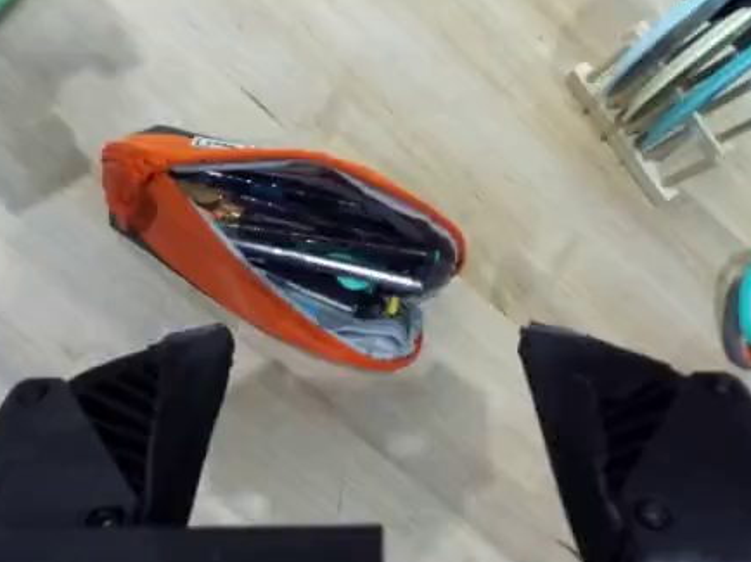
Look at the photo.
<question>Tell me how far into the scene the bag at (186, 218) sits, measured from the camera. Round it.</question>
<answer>~35 cm</answer>
